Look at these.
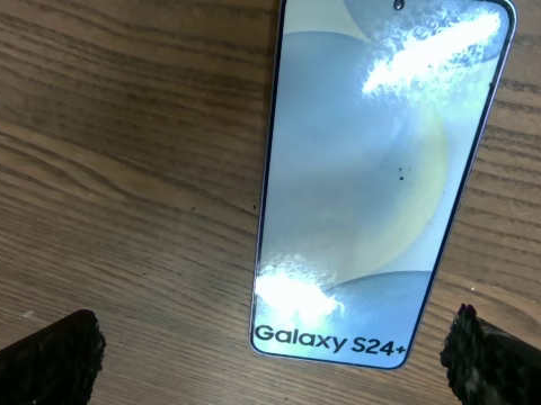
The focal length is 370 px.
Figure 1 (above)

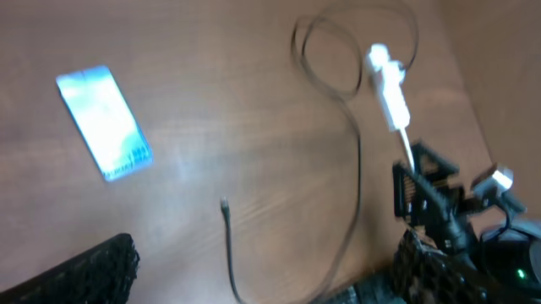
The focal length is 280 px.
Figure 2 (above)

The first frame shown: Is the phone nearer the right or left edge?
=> right
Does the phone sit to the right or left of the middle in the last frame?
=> left
